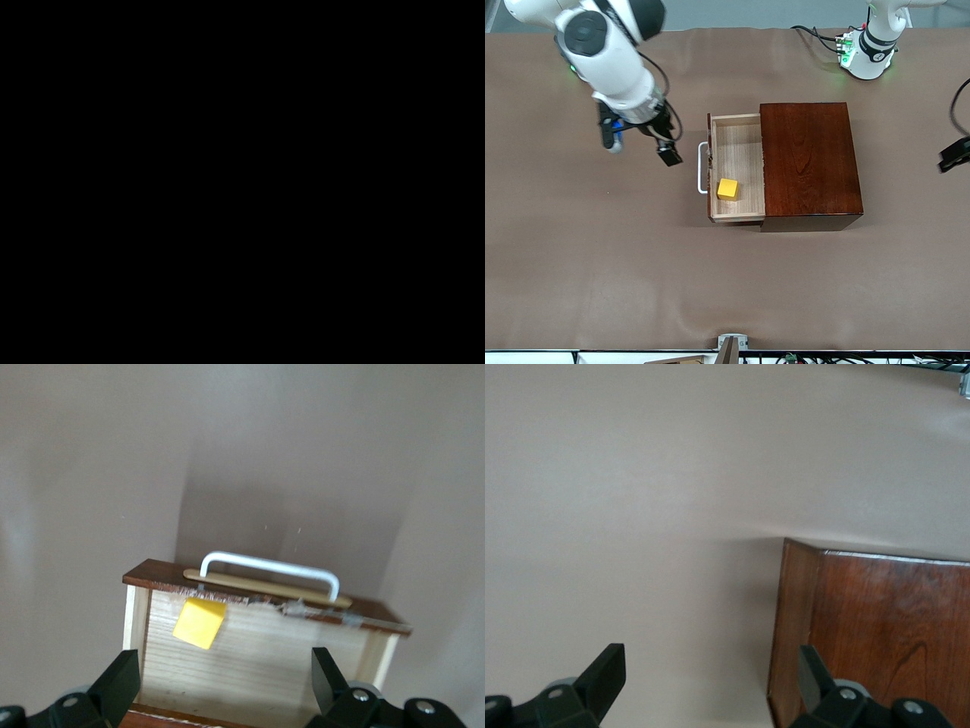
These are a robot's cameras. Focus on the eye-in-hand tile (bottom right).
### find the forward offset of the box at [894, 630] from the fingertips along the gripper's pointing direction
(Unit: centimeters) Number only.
22.3

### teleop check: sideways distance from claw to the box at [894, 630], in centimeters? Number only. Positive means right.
23.1

